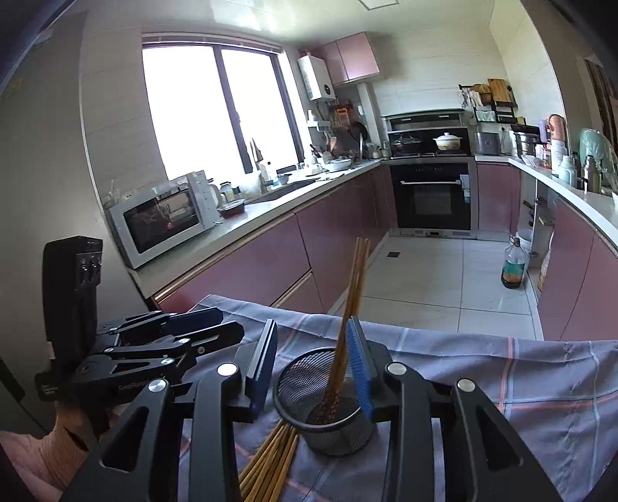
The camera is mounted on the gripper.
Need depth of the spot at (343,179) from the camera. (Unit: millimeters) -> 1464 millimeters
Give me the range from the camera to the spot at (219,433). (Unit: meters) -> 0.05 meters
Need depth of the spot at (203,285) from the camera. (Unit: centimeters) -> 72 centimeters
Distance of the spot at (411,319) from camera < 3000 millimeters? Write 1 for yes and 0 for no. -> 1
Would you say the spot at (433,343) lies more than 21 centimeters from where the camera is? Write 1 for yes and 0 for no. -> 1
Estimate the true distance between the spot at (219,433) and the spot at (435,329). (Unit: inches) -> 54 inches
